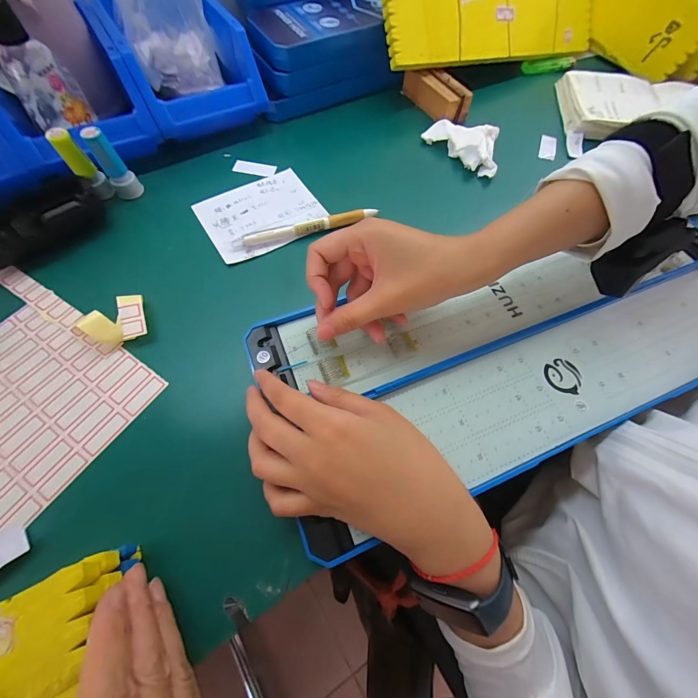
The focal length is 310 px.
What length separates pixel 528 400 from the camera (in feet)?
0.780

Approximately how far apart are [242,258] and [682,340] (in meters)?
0.394

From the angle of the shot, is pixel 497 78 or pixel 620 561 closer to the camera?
pixel 620 561

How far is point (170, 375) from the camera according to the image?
243mm

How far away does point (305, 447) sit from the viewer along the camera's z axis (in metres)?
0.176

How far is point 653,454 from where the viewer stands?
0.637 ft

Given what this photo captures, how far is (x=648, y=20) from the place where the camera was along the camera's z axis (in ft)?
1.392

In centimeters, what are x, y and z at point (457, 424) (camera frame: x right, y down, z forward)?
(8.0, 5.6, 22.8)

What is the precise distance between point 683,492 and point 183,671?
10.68 inches

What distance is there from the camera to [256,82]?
1.113ft

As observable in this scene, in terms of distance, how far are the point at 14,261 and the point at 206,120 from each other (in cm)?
23.0

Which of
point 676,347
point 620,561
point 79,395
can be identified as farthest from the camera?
point 676,347

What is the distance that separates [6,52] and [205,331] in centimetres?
28.1

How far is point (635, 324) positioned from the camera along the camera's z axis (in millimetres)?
269

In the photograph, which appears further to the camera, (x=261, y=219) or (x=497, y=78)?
(x=497, y=78)

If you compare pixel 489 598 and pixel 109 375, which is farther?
pixel 109 375

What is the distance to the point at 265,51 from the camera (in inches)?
13.76

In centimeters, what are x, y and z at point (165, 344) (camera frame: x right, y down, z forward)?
(-15.3, -0.4, 25.6)

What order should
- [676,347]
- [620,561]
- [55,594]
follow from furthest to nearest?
[676,347]
[620,561]
[55,594]

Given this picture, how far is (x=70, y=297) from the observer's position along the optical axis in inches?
10.54

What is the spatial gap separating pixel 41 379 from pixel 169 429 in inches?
4.24

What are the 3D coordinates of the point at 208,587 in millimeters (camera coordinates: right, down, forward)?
(-85, 144, 186)

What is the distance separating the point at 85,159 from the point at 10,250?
106 millimetres
